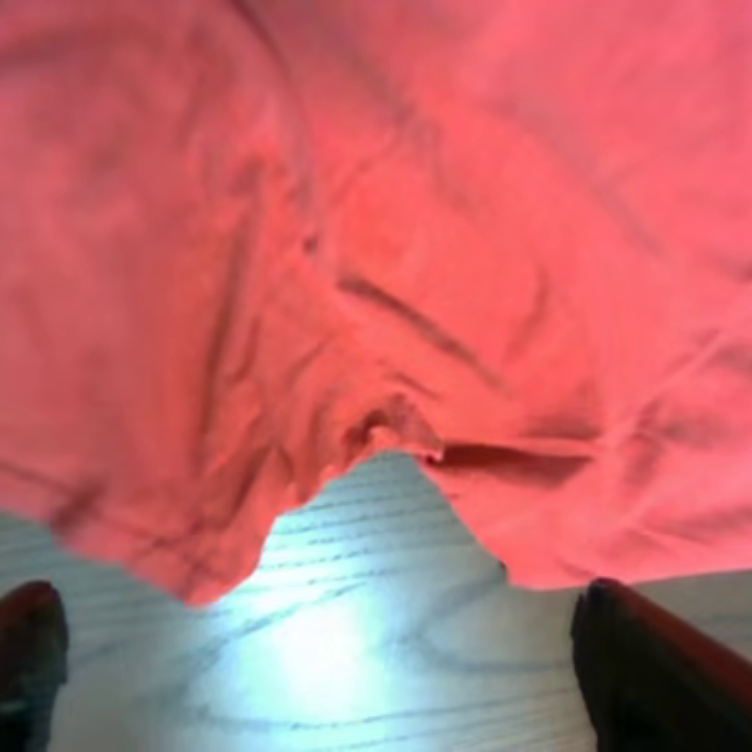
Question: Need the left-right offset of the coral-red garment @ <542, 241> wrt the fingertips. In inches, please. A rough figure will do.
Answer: right by 3

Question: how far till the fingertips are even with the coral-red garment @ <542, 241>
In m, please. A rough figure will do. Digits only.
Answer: 0.20

